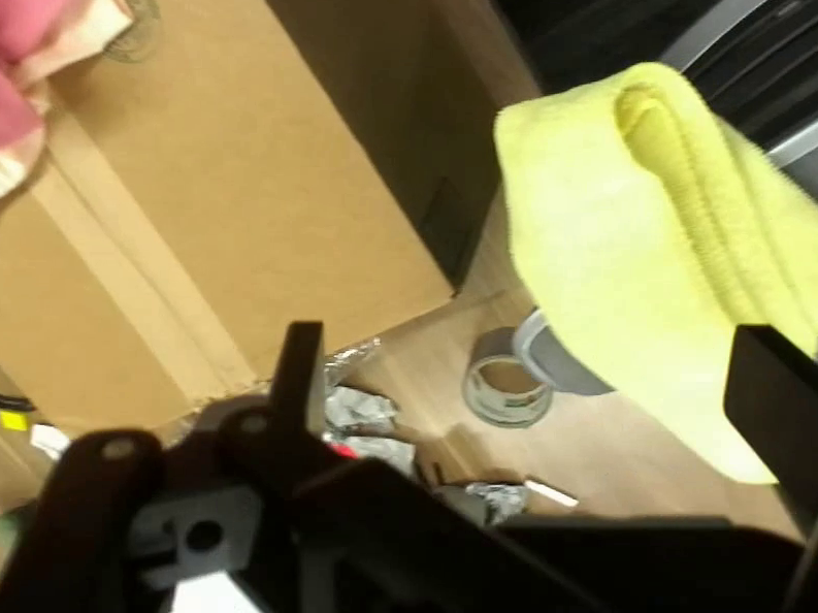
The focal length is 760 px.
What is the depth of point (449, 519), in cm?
8.8
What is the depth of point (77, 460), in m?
0.104
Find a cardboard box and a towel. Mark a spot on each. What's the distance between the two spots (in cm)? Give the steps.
Cardboard box: pixel (256, 196), depth ≈ 43.6 cm
Towel: pixel (674, 245), depth ≈ 27.0 cm
Gap in the image plane ≈ 18.0 cm
Depth gap = 43.6 - 27.0 = 16.6 cm
Total distance = sqrt(gap in the image plane^2 + depth gap^2) = sqrt(18.0^2 + 16.6^2) = 24.5 cm
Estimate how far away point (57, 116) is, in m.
0.446
